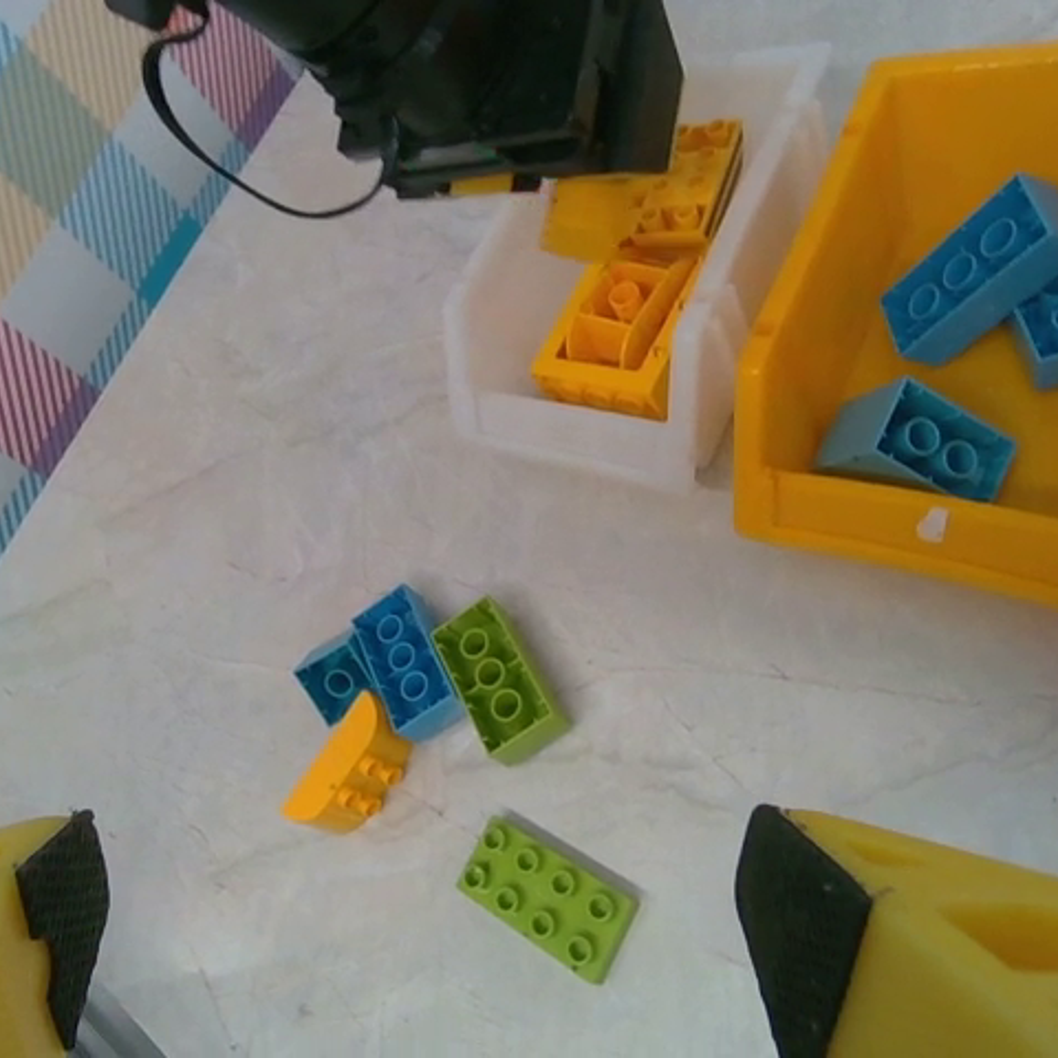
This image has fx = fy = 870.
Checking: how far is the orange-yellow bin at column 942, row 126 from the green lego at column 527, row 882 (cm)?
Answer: 32.0 cm
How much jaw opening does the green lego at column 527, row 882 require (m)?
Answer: 0.030 m
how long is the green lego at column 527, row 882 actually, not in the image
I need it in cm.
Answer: 6.5 cm
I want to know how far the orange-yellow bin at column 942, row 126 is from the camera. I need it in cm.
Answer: 31.7 cm
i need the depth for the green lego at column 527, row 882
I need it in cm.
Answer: 32.3 cm
